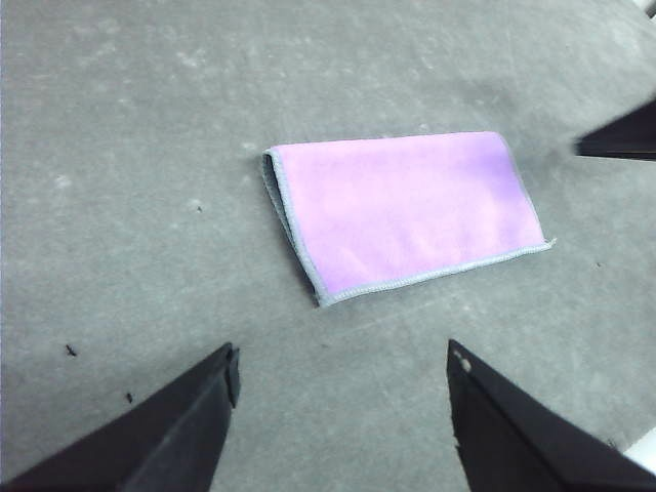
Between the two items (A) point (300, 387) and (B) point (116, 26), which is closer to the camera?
(A) point (300, 387)

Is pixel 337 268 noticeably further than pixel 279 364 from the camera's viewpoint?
Yes

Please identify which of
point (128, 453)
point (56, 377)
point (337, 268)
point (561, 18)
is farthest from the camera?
point (561, 18)

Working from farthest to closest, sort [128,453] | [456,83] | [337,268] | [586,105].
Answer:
1. [586,105]
2. [456,83]
3. [337,268]
4. [128,453]

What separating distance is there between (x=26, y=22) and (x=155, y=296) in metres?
0.235

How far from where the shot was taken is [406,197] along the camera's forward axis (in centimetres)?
37.6

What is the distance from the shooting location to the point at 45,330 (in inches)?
9.61

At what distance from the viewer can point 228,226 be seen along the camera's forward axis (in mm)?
312

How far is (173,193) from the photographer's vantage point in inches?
12.21

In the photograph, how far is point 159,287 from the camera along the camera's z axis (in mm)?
276

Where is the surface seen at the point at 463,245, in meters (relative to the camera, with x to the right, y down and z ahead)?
(0.100, 0.000, 0.380)

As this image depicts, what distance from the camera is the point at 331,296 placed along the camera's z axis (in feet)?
0.997

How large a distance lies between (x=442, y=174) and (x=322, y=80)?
137mm

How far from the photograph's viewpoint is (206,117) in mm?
352

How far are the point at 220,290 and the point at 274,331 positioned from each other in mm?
42

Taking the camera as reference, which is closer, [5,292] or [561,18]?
[5,292]

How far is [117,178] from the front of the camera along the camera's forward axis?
0.988ft

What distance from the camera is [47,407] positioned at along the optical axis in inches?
8.98

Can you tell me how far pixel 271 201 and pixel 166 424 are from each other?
259 mm

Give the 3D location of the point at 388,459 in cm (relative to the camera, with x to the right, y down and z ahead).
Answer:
(2.8, 12.7, 27.6)

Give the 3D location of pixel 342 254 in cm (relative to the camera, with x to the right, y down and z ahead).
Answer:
(0.1, 0.7, 32.4)

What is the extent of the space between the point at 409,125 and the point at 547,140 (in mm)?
176

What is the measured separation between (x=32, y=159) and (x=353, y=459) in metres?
0.264
